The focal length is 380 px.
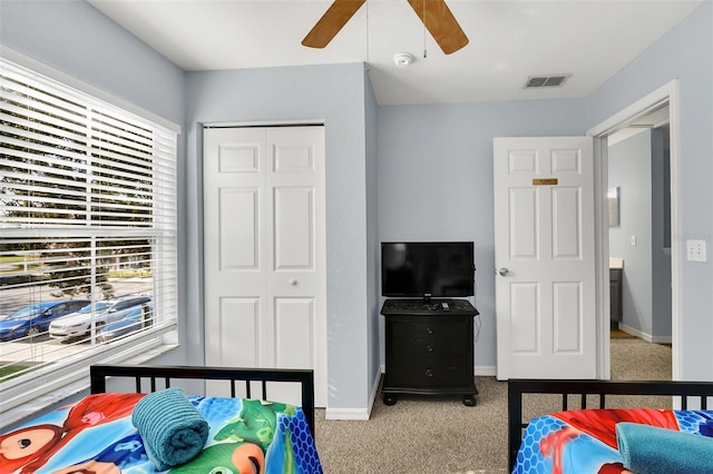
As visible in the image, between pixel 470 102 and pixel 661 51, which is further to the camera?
pixel 470 102

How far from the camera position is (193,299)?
287cm

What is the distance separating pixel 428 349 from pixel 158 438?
7.25ft

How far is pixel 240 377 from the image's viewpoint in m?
1.60

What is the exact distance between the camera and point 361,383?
2705 mm

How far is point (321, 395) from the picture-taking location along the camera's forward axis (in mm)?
2881

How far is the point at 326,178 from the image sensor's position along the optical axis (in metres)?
2.73

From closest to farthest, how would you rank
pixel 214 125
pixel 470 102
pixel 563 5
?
1. pixel 563 5
2. pixel 214 125
3. pixel 470 102

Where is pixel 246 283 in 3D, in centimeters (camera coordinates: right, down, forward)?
(-82, 35, 288)

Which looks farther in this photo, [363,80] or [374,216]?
[374,216]

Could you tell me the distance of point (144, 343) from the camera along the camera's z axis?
8.12 feet

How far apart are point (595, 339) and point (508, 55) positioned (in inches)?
96.0

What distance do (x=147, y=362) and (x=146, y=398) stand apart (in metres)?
1.32

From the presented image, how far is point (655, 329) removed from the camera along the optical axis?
14.5 feet

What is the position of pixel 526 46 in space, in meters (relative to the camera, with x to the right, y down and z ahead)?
(1.10, -1.23, 2.48)

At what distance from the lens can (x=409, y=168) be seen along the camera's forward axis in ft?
11.8

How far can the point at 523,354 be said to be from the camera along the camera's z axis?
3.32 m

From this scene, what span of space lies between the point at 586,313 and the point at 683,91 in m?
1.83

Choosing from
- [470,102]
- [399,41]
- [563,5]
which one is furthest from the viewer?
[470,102]

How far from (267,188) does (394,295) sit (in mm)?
1350

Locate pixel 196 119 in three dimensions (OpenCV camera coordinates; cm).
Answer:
(-119, -87, 286)

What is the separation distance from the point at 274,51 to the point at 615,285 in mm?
4952

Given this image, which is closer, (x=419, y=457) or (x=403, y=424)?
(x=419, y=457)
